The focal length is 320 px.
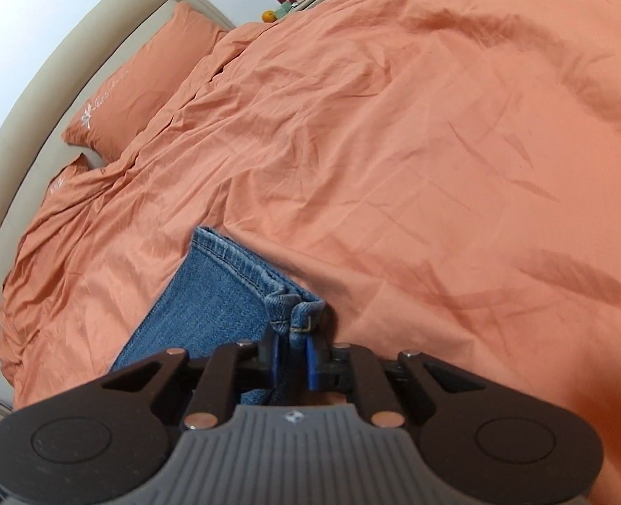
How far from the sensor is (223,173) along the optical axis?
0.891 ft

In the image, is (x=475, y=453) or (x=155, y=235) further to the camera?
(x=155, y=235)

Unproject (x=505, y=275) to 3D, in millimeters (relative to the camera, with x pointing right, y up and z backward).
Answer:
(70, -8, -98)

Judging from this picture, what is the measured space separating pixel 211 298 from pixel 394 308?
0.101 m

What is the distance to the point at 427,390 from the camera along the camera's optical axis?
0.065 m

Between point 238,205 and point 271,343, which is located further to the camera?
point 238,205

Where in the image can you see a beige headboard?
[45, 94]

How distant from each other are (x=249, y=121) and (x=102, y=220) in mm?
414

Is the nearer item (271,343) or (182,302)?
(271,343)

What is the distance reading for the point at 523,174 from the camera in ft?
0.360

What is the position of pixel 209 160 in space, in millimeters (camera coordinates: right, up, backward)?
(-107, 98, -314)

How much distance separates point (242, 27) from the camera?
28.59 inches

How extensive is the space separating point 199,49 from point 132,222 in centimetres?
71.6

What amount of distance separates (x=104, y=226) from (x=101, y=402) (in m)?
0.566

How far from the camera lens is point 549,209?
9.4 cm

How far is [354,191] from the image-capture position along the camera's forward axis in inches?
6.54

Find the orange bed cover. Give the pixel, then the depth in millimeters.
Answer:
[427,158], 149 millimeters

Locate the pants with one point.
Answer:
(223,294)

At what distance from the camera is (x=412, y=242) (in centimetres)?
13.1

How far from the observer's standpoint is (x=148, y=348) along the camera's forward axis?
182 millimetres
